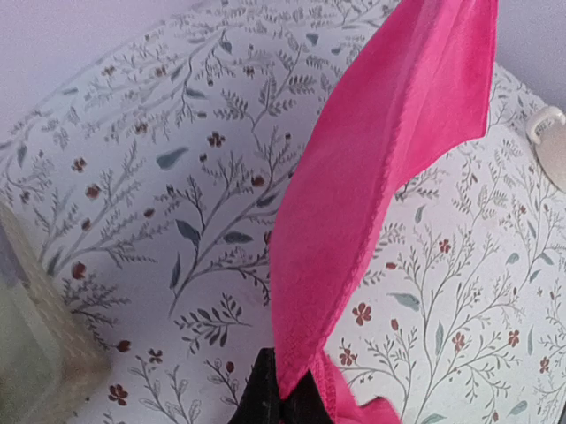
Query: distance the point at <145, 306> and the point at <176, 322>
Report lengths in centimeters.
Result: Roughly 2.8 cm
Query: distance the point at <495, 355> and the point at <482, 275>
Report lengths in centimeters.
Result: Roughly 7.9 cm
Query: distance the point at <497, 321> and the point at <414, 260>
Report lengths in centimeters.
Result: Roughly 11.0 cm
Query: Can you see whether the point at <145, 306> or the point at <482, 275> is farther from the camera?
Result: The point at <482, 275>
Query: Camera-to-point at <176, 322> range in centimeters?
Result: Roughly 20.3 cm
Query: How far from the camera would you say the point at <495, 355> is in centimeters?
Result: Roughly 20.5 cm
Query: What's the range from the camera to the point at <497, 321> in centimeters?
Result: Roughly 22.0 cm
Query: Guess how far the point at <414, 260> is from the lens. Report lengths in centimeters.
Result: Roughly 24.1 cm
